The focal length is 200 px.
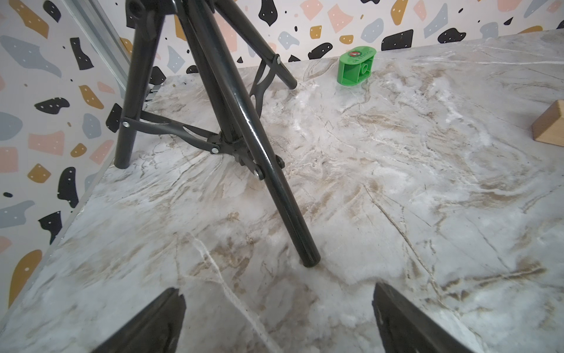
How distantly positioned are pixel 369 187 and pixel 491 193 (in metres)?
0.109

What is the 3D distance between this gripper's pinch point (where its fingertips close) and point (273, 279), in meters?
0.071

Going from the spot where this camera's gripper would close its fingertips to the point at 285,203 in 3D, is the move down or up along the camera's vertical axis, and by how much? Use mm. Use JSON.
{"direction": "up", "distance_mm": 37}

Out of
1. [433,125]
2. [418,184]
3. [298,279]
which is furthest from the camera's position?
[433,125]

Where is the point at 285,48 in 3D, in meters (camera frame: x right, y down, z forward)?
(0.014, -0.244, 0.380)

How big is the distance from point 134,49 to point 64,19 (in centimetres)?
28.1

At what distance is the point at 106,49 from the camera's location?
1.130ft

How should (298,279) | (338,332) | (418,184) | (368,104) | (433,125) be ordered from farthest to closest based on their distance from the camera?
(368,104) → (433,125) → (418,184) → (298,279) → (338,332)

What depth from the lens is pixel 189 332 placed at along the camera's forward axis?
14.7cm

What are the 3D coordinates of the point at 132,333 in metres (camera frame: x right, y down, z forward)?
(-0.049, 0.047, 0.067)

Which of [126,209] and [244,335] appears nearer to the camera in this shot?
[244,335]

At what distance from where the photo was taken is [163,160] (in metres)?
0.257

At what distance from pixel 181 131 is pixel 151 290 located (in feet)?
0.477

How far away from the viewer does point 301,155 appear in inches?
9.39

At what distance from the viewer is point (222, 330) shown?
14.6 cm

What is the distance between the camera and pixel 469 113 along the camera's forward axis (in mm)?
251

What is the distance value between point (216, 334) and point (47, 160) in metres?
0.328

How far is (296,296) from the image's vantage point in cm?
15.4

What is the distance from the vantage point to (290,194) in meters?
0.147

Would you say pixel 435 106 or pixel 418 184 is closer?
pixel 418 184

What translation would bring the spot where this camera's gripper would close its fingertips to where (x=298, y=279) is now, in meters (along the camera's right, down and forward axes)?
(0.016, 0.022, 0.065)

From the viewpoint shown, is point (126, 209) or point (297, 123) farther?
point (297, 123)

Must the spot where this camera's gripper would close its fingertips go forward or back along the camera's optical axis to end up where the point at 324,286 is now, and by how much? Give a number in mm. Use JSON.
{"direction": "forward", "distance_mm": 60}

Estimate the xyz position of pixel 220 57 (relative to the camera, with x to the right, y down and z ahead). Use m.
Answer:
(-0.039, -0.079, 0.132)

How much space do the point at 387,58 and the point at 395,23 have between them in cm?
6.4

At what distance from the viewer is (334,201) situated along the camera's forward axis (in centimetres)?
19.7

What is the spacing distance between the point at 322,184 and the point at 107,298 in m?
0.216
